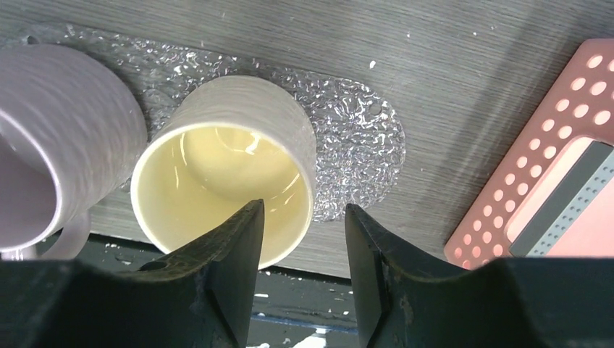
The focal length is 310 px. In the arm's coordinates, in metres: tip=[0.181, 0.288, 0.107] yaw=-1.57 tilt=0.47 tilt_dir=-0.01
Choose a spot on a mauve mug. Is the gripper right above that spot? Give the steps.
Mauve mug: at (73, 130)
Where the gripper would land: (302, 201)
Offset right in the image: about -0.119 m
Offset up in the image: about 0.031 m
Image right, in the arm's axes = (cos(yaw), sin(yaw)) = (cos(-1.57), sin(-1.57)) = (0.001, -1.000)
Image up, in the arm's axes = (-sin(yaw), cos(yaw)) = (1.000, 0.001)
Move = offset right * image right + offset up * image up = -0.119 * (0.001, -1.000) + 0.031 * (1.000, 0.001) = (0.031, 0.119) m
Target = tip + move = (0.181, 0.288) + (0.031, 0.119) = (0.212, 0.407) m
Distance to move = sqrt(0.031^2 + 0.119^2) = 0.123 m
Lined up (within 0.02 m)? 0.123 >= 0.02, so no
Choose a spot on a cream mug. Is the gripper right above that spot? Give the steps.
Cream mug: at (229, 155)
Where the gripper would land: (302, 201)
Offset right in the image: about -0.056 m
Offset up in the image: about -0.006 m, ignoring height (the point only appears above the landing spot because of the viewpoint)
Image right, in the arm's axes = (cos(yaw), sin(yaw)) = (cos(-1.57), sin(-1.57)) = (0.001, -1.000)
Image up, in the arm's axes = (-sin(yaw), cos(yaw)) = (1.000, 0.001)
Move = offset right * image right + offset up * image up = -0.056 * (0.001, -1.000) + (-0.006) * (1.000, 0.001) = (-0.006, 0.056) m
Target = tip + move = (0.181, 0.288) + (-0.006, 0.056) = (0.175, 0.344) m
Distance to move = sqrt((-0.006)^2 + 0.056^2) = 0.056 m
Lined up (within 0.02 m)? 0.056 >= 0.02, so no
